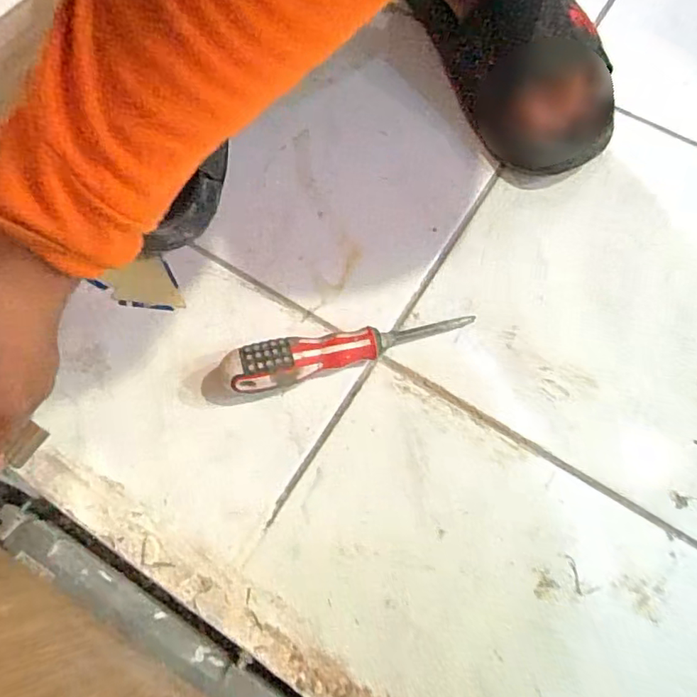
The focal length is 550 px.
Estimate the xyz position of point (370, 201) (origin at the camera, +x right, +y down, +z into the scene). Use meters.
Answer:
(0.018, -0.117, 0.439)

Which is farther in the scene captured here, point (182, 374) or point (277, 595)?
point (182, 374)

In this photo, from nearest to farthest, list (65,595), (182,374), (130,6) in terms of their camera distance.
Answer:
(130,6) → (65,595) → (182,374)

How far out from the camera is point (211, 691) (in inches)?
12.01

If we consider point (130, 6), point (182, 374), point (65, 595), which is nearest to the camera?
point (130, 6)

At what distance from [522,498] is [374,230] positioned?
0.221 m

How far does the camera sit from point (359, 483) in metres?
0.351

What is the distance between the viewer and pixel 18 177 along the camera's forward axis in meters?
0.239

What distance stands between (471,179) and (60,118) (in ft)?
0.996

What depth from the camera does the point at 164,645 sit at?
314 millimetres

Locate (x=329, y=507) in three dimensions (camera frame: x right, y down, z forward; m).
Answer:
(-0.012, 0.099, 0.345)

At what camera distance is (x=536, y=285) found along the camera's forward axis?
1.365ft

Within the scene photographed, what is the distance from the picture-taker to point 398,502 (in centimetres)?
34.9

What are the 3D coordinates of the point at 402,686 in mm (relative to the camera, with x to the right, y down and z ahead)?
(30, 189, 309)

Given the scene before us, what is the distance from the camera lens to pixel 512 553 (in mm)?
337

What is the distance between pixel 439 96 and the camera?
480mm

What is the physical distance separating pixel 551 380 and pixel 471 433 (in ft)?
0.221

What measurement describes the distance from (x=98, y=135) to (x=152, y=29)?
0.048 meters

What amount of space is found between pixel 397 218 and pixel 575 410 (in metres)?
0.193

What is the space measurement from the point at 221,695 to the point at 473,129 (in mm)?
439

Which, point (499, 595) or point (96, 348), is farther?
point (96, 348)

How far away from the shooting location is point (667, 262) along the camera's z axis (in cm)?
40.0
